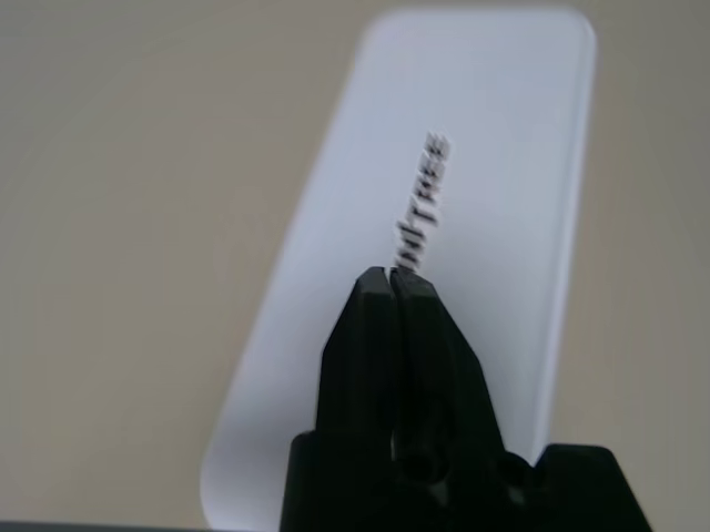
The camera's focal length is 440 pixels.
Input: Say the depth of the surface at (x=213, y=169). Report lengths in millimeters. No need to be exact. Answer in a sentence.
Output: The camera is 187 mm from the surface at (x=213, y=169).
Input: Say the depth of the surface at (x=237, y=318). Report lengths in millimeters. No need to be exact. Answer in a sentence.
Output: The camera is 152 mm from the surface at (x=237, y=318).
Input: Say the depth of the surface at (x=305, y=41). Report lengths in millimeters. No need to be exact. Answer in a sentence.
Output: The camera is 203 mm from the surface at (x=305, y=41).
